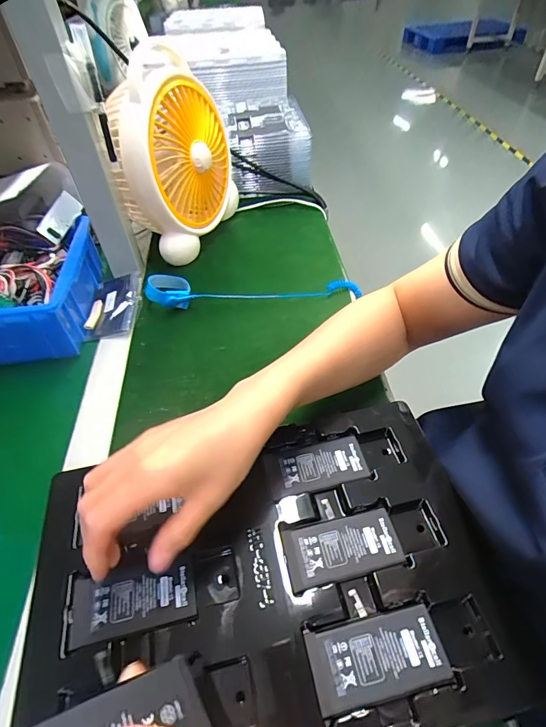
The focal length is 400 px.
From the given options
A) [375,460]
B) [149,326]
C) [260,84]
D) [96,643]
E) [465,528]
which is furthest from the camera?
[260,84]

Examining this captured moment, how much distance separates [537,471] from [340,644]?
0.553 ft

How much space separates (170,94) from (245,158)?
22.2 centimetres

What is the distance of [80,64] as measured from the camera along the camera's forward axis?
40.4 cm

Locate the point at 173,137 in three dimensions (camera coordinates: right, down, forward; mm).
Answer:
(-132, -299, 522)

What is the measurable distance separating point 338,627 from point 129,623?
14.5cm

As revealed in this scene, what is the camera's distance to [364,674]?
0.825ft

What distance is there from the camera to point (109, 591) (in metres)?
0.288

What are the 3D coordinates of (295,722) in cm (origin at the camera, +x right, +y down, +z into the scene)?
(1.4, 21.7, 23.8)

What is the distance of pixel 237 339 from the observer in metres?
0.502

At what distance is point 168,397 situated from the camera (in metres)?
0.440

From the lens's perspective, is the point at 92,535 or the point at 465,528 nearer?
the point at 92,535

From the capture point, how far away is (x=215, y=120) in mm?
600

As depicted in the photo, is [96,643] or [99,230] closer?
[96,643]

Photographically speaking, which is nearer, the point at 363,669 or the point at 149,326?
the point at 363,669

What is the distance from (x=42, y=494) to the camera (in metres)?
0.517

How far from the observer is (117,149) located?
499 mm

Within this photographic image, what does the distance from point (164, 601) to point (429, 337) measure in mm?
339

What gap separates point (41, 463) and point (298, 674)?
0.419 metres

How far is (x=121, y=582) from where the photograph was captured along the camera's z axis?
293 millimetres

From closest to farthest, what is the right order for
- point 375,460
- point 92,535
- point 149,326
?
1. point 92,535
2. point 375,460
3. point 149,326

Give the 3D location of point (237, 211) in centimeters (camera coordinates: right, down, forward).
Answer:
(-6.4, -27.4, 71.0)

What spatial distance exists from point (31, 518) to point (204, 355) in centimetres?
31.2
